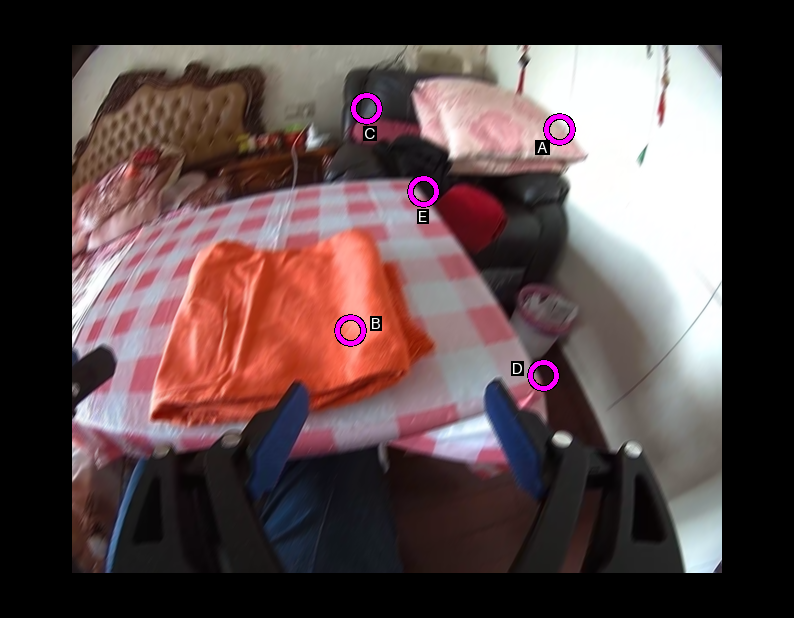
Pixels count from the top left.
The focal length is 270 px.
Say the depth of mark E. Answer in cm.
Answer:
approximately 74.1 cm
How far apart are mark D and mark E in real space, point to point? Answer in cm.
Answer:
approximately 81.2 cm
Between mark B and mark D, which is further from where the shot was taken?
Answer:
mark D
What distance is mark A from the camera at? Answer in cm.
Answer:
approximately 69.2 cm
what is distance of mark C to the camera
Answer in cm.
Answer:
approximately 102.0 cm
